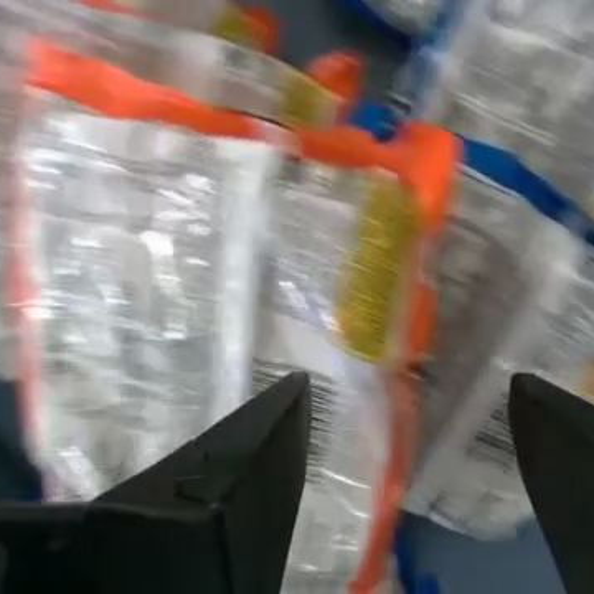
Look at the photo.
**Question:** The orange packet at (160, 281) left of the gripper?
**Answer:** yep

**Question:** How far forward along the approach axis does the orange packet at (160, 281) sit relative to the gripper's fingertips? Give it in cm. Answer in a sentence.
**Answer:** Ignoring sideways offset, the orange packet at (160, 281) is ahead of the fingertips along the gripper's pointing direction by 1.8 cm.

